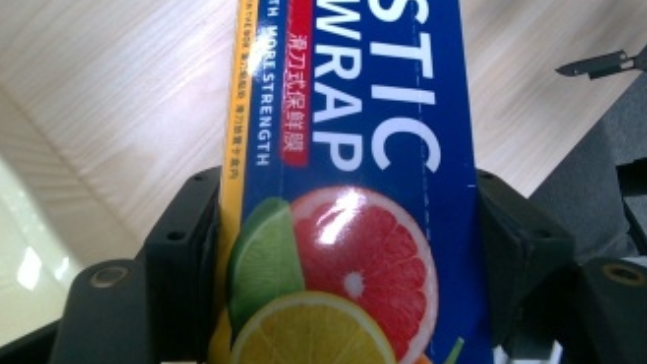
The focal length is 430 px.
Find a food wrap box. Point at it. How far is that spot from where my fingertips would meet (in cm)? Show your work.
Where the fingertips would meet: pixel (333, 197), depth ≈ 11.4 cm
Food wrap box: pixel (352, 300), depth ≈ 7.7 cm
Forward = object depth - fingertip depth = 7.7 - 11.4 = -3.7 cm
Right of the fingertips ≈ 0.0 cm
Down from the fingertips ≈ 1.6 cm
Total distance = √(forward² + right² + down²) = √((-3.7)² + 0.0² + 1.6²) = 4.0 cm
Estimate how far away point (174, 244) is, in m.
0.070
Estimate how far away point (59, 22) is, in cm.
29.7
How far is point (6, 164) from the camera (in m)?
0.167
